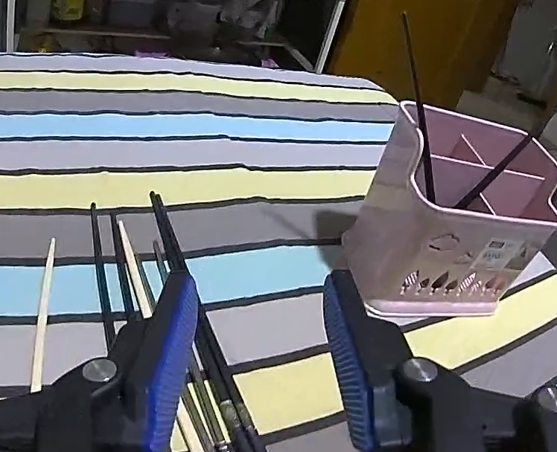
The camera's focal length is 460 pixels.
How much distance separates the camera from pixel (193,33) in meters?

approx. 1.45 metres

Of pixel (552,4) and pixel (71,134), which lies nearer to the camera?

pixel (71,134)

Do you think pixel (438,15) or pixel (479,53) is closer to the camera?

pixel (438,15)

